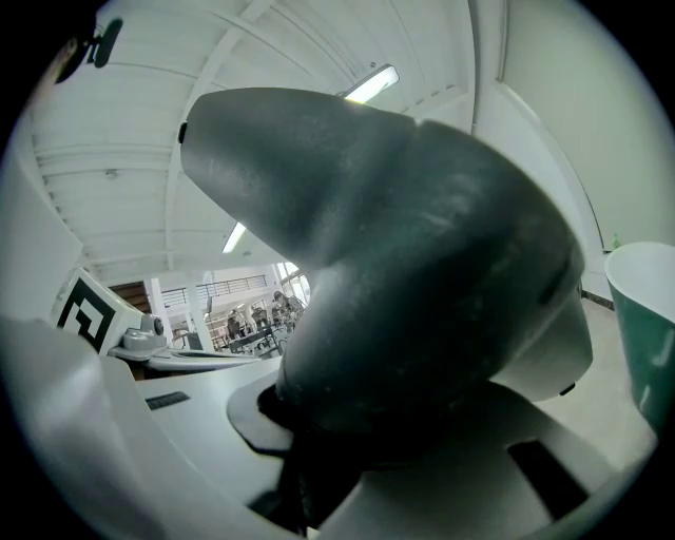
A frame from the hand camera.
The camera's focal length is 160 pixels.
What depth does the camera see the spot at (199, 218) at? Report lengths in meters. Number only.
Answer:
1.97
